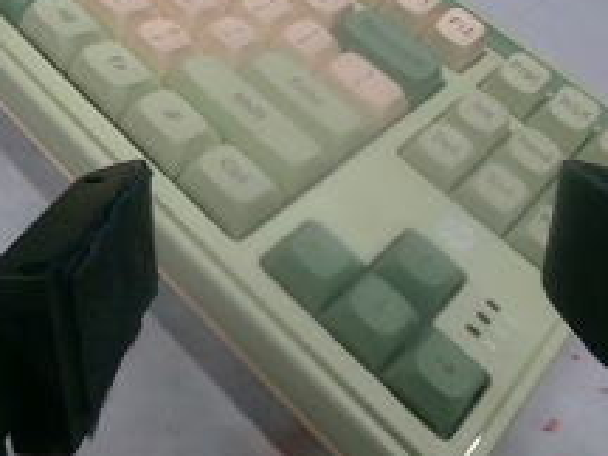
Along the camera's viewing axis, the surface at (437,291) is 14.9 centimeters out.
Of the surface at (592,18) and the surface at (499,268), the camera is farther from the surface at (592,18).
Of the surface at (544,305) and the surface at (257,1), the one nearer the lens is the surface at (544,305).
In this image, the depth of the surface at (387,254) is roughly 15.4 centimeters.
The surface at (420,308) has a depth from the camera of 14.8 centimeters.
